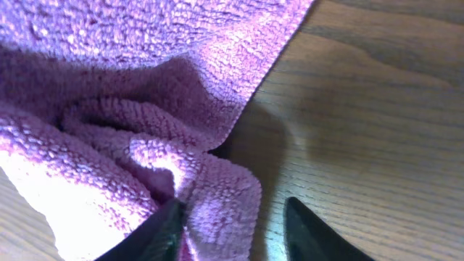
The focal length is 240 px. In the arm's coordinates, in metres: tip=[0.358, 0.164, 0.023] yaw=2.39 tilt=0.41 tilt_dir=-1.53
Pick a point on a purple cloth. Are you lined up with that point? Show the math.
Purple cloth: at (155, 86)
Going straight down, the gripper lands at: (229, 215)
Error right in the image ≈ -0.044 m
Error up in the image ≈ 0.052 m
Image right, in the arm's axes = (cos(yaw), sin(yaw)) = (cos(2.39), sin(2.39)) = (-0.731, 0.683)
Image up, in the arm's axes = (-sin(yaw), cos(yaw)) = (-0.683, -0.731)
Move = error right × image right + error up × image up = -0.044 × (-0.731, 0.683) + 0.052 × (-0.683, -0.731) = (-0.003, -0.068) m
Goal = tip + move = (0.358, 0.164) + (-0.003, -0.068) = (0.355, 0.096) m
Length of the move = √((-0.003)² + (-0.068)²) = 0.068 m
Lined up (within 0.02 m)? 0.068 ≥ 0.02, so no
